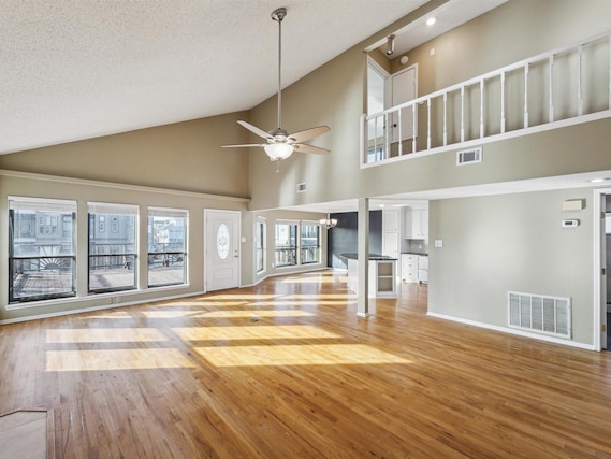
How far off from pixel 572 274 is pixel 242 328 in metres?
4.83

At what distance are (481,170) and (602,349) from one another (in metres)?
2.83

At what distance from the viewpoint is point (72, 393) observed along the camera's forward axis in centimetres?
281

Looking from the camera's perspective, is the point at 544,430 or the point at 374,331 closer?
the point at 544,430

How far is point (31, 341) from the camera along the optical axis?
4130 mm

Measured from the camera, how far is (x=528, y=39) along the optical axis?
4.37 m

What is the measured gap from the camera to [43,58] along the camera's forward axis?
2387 mm

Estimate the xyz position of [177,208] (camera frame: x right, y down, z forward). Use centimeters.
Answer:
(-300, -50, 696)

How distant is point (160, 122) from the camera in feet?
20.3

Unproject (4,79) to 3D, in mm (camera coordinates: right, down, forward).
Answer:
(-2587, -1292, 2509)

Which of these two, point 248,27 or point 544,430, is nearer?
point 544,430

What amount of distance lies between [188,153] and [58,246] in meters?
3.27

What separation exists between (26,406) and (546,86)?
22.3ft

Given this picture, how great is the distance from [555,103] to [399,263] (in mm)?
6360

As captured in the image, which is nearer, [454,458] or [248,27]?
[454,458]

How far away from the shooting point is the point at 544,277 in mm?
4467

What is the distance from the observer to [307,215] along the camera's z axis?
37.6 feet

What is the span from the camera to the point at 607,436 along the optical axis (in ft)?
7.66

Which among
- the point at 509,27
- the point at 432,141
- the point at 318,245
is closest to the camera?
the point at 509,27

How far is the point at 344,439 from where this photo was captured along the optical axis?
7.42ft

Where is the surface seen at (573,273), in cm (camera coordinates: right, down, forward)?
(366, 60, 423)

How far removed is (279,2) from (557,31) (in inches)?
144

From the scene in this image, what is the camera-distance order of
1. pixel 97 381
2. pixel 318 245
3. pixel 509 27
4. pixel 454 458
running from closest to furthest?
pixel 454 458 → pixel 97 381 → pixel 509 27 → pixel 318 245
